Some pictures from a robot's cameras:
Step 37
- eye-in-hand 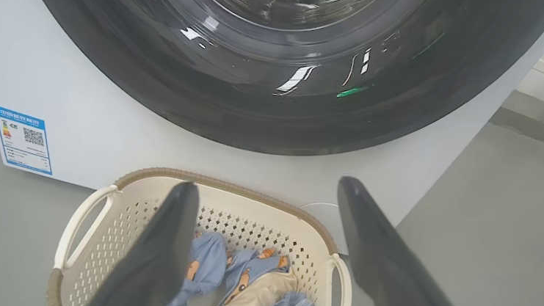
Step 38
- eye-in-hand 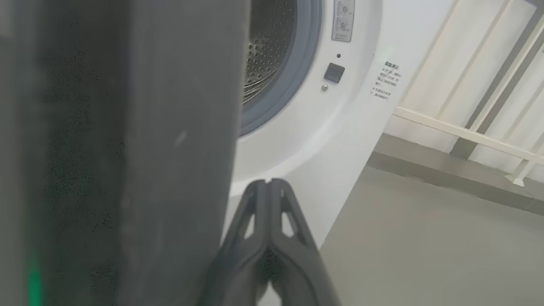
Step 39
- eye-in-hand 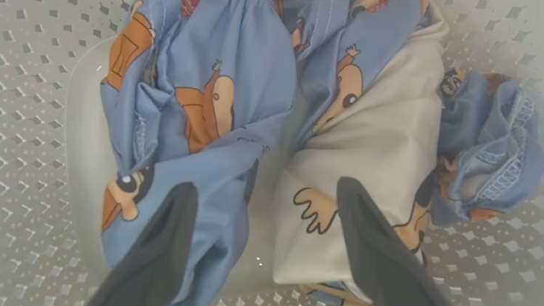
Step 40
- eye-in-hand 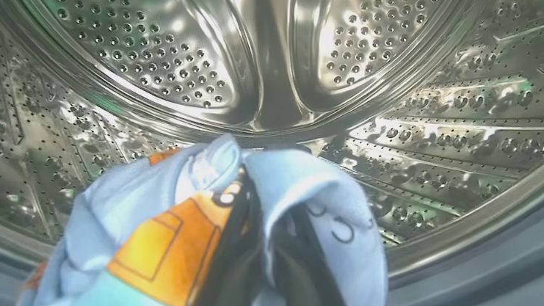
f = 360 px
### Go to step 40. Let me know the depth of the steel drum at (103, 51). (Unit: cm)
39.9

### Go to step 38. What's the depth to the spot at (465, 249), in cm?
116.7

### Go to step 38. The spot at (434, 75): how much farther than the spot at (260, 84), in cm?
103.0

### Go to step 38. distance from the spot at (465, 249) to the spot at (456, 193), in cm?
44.3

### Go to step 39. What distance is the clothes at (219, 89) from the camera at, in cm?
18.2

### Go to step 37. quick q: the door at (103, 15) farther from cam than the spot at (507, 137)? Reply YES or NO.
NO

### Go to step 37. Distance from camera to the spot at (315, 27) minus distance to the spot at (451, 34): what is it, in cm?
7.3

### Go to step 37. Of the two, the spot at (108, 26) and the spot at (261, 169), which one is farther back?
spot at (261, 169)

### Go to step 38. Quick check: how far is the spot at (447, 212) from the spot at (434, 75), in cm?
57.8

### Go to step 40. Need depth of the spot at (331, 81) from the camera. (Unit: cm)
43.8

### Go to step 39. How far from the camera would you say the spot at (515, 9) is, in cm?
17.7

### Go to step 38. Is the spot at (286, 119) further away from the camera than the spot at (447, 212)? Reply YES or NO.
NO

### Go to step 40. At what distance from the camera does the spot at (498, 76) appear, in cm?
32.4

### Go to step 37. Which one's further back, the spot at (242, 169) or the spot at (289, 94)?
spot at (242, 169)

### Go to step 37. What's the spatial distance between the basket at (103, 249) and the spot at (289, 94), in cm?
28.5

